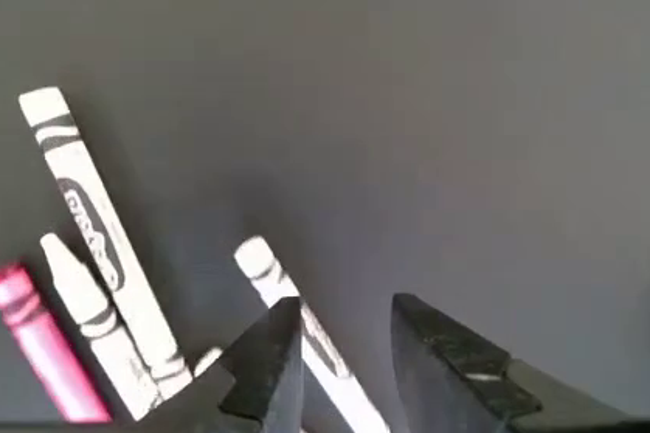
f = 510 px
Prompt: State the distance between the gripper fingertips and the pink crayon at column 8, row 286. (Unit: millimeters)
Response: ~76 mm

Prompt: Left or right: which way must the jaws travel to line up with the white crayon at column 42, row 103?
Response: Left

Prompt: How far must the end effector move forward until its tips are level with the white crayon at column 42, row 103 (millimeters)?
Response: ~18 mm

Prompt: Measure how far the white crayon at column 42, row 103 sits above or below the gripper's centerline in the wrist view. (Unit: millimeters)
Response: 45 mm up

